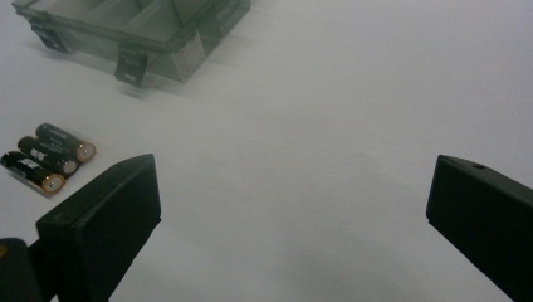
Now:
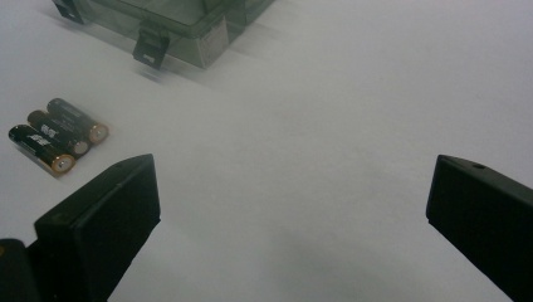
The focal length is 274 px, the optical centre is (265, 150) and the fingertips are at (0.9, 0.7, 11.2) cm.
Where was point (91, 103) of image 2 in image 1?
[76, 125]
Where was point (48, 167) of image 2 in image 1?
[39, 189]
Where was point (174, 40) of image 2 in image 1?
[152, 58]
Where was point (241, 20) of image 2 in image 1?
[215, 33]
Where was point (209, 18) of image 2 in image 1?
[182, 33]
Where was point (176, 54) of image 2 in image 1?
[155, 71]
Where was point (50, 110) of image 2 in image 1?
[39, 134]
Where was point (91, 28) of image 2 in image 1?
[75, 55]
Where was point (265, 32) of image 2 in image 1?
[239, 41]
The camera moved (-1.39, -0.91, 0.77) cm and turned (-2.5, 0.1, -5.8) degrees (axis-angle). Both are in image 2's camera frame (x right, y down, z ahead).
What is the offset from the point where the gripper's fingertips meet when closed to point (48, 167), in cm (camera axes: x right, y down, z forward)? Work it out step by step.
Same point in image 1: (39, 189)
Lens distortion: small, but the point shifts too little to triangulate reliably
Estimated depth ≈ 17.7 cm
Right of the camera ≈ -14.2 cm
Down from the camera ≈ 1.1 cm
From the fingertips = (right, down, depth) − fingertips = (-14.2, 1.1, 17.7) − (0.9, 0.7, 11.2) = (-15.1, 0.4, 6.5) cm
Would the fingertips close on that exact spot? no
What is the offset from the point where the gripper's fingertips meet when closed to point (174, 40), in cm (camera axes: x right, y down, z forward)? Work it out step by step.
Same point in image 1: (152, 58)
Lens distortion: small
Corrected for the turn = (152, 58) rotated by (2.5, -0.1, 5.8) degrees = (160, 33)
Shift in x = 160 − 174 = -14 px
Pixels from centre = 160 − 265 = -105 px
Depth = (focal length × move right − pixels from centre × move ahead) / shift = (274 × (-1.39) − (-105) × 0.77) / (-14) = (-380.86 − (-80.85)) / (-14) = -300.01 / (-14) = 21.4 cm
Right of the camera = (x − centre x) × depth / focal length = (174 − 265) × 21.4 / 274 = -7.1 cm
Down from the camera = (y − centre y) × depth / focal length = (40 − 150) × 21.4 / 274 = -8.6 cm
From the fingertips = (right, down, depth) − fingertips = (-7.1, -8.6, 21.4) − (0.9, 0.7, 11.2) = (-8.0, -9.3, 10.2) cm
Would the fingertips close on that exact spot? no
